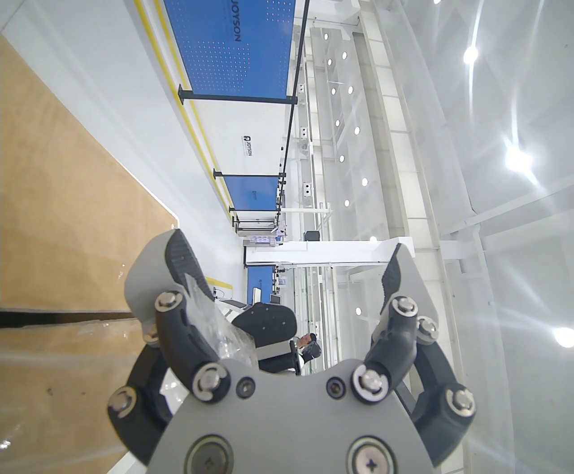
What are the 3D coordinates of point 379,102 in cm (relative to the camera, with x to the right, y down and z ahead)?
(352.6, -550.7, 854.5)

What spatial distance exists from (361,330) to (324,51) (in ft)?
39.73

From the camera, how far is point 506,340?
3977 mm

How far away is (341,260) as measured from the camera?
693.8 cm

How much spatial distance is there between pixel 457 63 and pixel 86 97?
768.0cm

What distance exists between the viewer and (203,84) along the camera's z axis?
195.9cm

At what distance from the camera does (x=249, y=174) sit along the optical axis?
11.235 feet

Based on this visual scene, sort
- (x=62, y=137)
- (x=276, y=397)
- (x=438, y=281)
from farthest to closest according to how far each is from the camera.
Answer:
(x=438, y=281), (x=62, y=137), (x=276, y=397)

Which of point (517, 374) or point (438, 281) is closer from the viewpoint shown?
point (517, 374)

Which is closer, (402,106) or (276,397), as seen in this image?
(276,397)

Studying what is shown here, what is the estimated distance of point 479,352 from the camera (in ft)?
14.97

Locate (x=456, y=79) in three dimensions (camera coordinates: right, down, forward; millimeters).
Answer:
(4288, -4120, 5202)

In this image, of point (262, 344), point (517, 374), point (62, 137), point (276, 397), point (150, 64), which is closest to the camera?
point (276, 397)

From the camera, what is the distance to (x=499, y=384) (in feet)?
12.99

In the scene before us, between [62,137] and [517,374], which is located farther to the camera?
[517,374]

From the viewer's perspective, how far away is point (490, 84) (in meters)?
4.18

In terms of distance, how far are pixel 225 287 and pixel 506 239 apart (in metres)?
5.80

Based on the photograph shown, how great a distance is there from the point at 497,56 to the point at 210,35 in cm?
579.1

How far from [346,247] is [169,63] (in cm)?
629.4

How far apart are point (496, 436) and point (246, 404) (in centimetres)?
701.5

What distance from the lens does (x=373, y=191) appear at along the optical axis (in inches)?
332.86

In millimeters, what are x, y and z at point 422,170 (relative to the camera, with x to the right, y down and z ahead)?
(4432, -2279, 7215)

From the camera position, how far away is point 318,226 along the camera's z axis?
8845 millimetres
